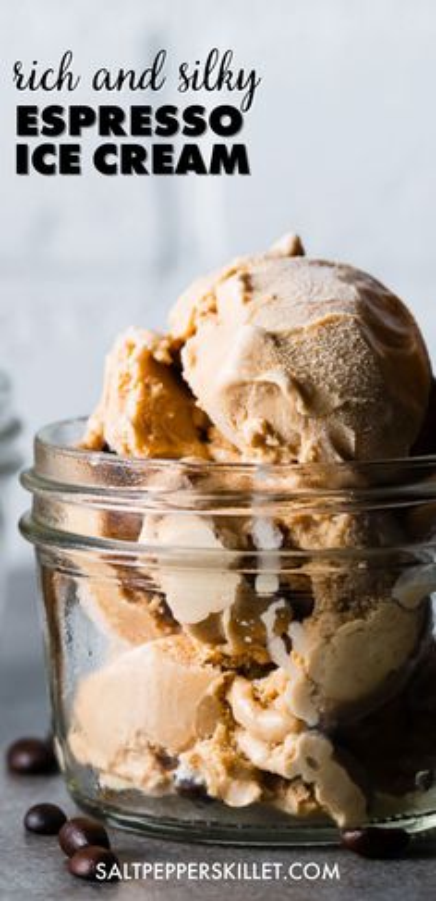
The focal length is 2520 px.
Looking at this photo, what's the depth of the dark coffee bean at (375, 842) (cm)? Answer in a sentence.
From the viewpoint of this photo, the dark coffee bean at (375, 842) is 47.5 cm away.

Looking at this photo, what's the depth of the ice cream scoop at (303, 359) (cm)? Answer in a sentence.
From the viewpoint of this photo, the ice cream scoop at (303, 359) is 47.7 cm away.

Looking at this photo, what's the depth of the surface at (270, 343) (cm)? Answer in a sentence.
From the viewpoint of this photo, the surface at (270, 343) is 47.7 cm away.

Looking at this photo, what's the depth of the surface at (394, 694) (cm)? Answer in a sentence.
From the viewpoint of this photo, the surface at (394, 694) is 47.6 cm away.

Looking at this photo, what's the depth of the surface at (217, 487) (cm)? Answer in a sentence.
From the viewpoint of this photo, the surface at (217, 487) is 46.8 cm away.

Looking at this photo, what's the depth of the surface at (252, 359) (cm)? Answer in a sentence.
From the viewpoint of this photo, the surface at (252, 359) is 47.5 cm away.

